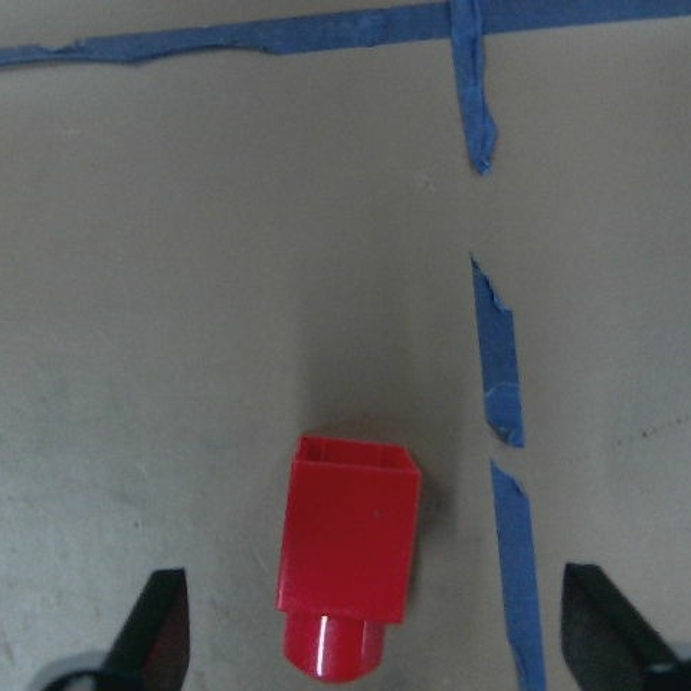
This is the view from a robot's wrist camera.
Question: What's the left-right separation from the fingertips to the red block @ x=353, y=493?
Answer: Left 0.4 cm.

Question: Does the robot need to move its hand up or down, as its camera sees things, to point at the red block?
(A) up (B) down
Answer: (A) up

